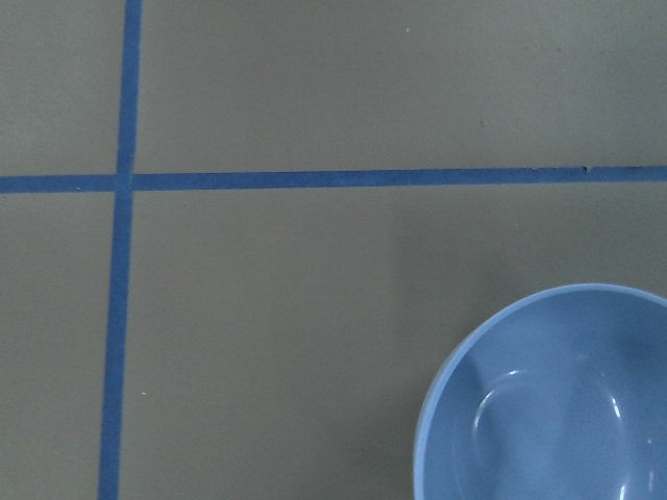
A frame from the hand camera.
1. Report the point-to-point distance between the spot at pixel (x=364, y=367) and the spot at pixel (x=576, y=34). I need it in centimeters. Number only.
23.4
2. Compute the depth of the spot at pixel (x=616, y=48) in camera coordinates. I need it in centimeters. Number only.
29.0
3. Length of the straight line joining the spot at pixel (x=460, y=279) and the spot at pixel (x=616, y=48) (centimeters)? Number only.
17.3
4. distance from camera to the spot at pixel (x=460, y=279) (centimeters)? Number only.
26.4
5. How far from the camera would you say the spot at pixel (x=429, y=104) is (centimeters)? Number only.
27.8
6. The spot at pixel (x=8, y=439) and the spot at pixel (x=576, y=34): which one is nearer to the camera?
spot at pixel (x=8, y=439)
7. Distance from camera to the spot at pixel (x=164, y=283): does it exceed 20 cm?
Yes.
